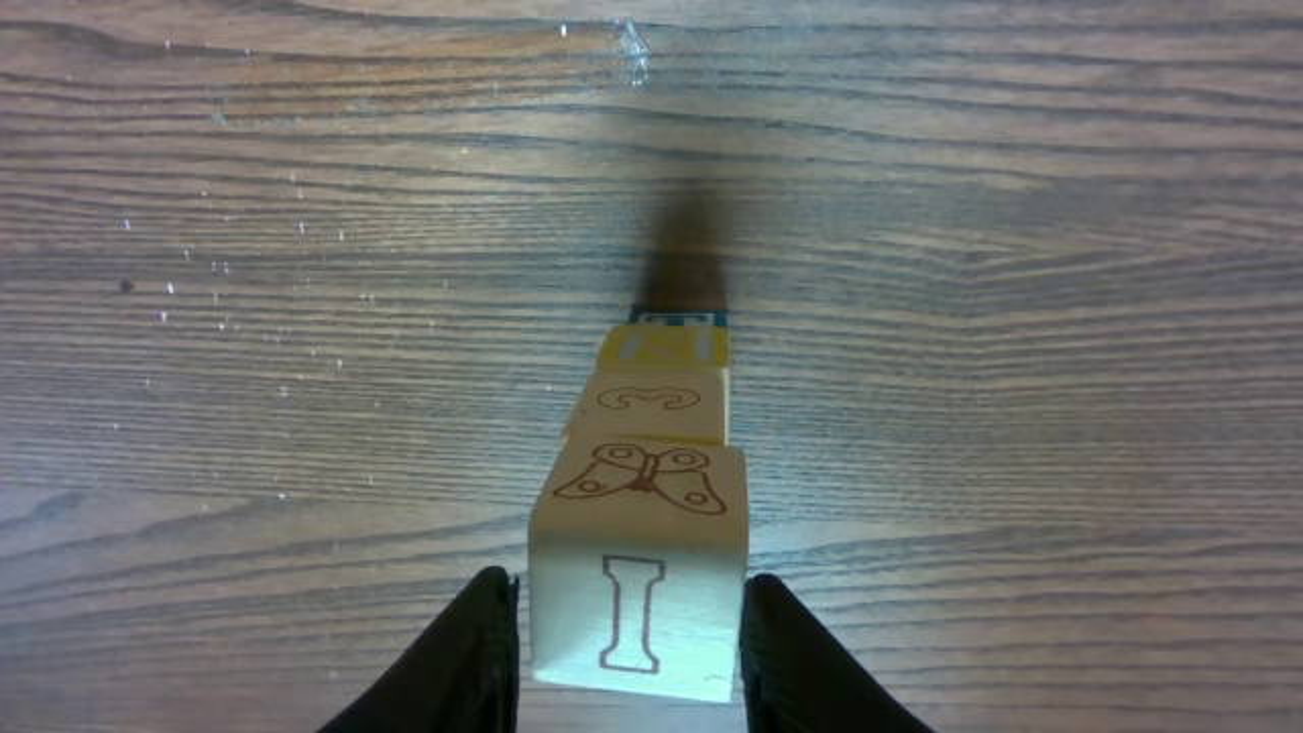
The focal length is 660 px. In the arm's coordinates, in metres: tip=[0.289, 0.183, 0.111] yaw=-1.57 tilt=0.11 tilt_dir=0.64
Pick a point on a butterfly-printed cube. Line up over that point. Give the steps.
Butterfly-printed cube: at (640, 510)
Spot straight below the gripper: (644, 606)
Offset right in the image ≈ -0.001 m
Offset up in the image ≈ 0.013 m
Image right, in the arm's axes = (cos(yaw), sin(yaw)) = (cos(-1.57), sin(-1.57)) = (0.001, -1.000)
Image up, in the arm's axes = (-sin(yaw), cos(yaw)) = (1.000, 0.001)
Move = offset right * image right + offset up * image up = -0.001 * (0.001, -1.000) + 0.013 * (1.000, 0.001) = (0.013, 0.001) m
New position = tip + move = (0.289, 0.183) + (0.013, 0.001) = (0.302, 0.184) m
Length of the move = sqrt(0.013^2 + 0.001^2) = 0.013 m
Already lined up (within 0.02 m)? 0.013 < 0.02, so yes
